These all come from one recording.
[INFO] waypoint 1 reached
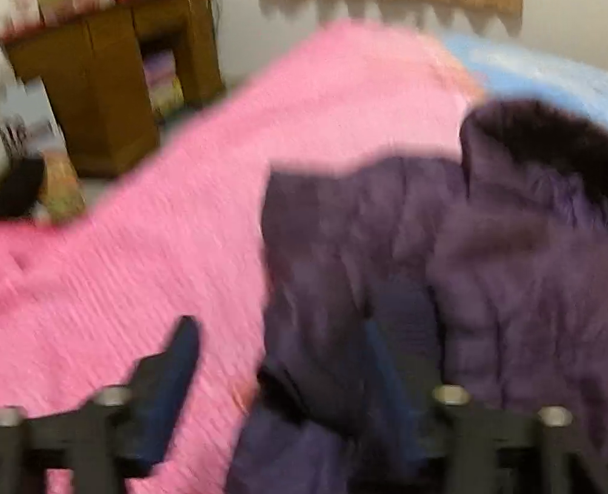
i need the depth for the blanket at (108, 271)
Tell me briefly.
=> The blanket at (108, 271) lies at roughly 22.7 centimeters from the camera.
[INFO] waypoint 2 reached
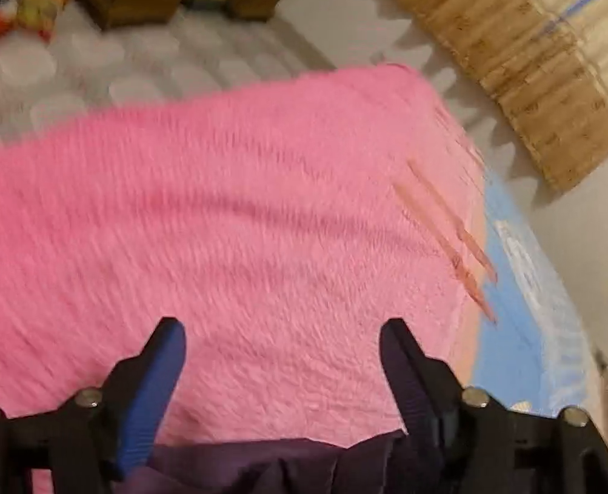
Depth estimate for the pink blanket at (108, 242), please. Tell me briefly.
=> The distance between the lens and the pink blanket at (108, 242) is 16.2 centimeters.
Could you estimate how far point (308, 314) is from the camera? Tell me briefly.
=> The distance from the camera to point (308, 314) is 22.7 centimeters.
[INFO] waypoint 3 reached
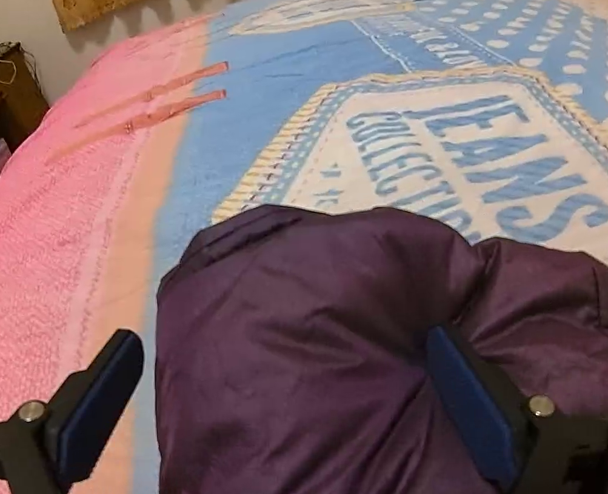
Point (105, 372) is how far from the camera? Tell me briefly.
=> In this image, the depth of point (105, 372) is roughly 8.4 centimeters.
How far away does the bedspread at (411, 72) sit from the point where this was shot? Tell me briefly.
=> Along the camera's viewing axis, the bedspread at (411, 72) is 35.8 centimeters out.
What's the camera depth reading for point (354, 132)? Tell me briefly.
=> Point (354, 132) sits 30.3 centimeters from the camera.
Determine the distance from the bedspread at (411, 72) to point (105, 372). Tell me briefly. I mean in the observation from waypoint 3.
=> Measured point to point, the bedspread at (411, 72) and point (105, 372) are 39.2 centimeters apart.
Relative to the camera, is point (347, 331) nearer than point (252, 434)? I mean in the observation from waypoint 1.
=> no
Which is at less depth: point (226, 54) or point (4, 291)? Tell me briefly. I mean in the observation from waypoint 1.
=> Comparing point (226, 54) with point (4, 291), the nearer to the camera is point (4, 291).
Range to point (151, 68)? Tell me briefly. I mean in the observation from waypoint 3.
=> Point (151, 68) has a depth from the camera of 59.1 centimeters.
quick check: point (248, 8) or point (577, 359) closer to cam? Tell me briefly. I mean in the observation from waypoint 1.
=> Between point (577, 359) and point (248, 8), the nearer to the camera turns out to be point (577, 359).
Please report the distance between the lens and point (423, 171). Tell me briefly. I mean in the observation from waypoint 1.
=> The depth of point (423, 171) is 26.9 centimeters.
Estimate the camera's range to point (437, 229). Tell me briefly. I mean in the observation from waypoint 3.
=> Looking through the camera, point (437, 229) is about 14.6 centimeters away.
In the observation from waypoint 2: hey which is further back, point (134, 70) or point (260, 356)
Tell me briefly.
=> For point (134, 70) versus point (260, 356), the deeper object is point (134, 70).
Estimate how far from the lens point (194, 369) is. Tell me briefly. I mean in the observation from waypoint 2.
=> Looking through the camera, point (194, 369) is about 16.1 centimeters away.
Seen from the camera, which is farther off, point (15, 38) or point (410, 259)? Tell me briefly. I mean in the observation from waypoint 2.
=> Measured from the camera, the farther of point (15, 38) and point (410, 259) is point (15, 38).
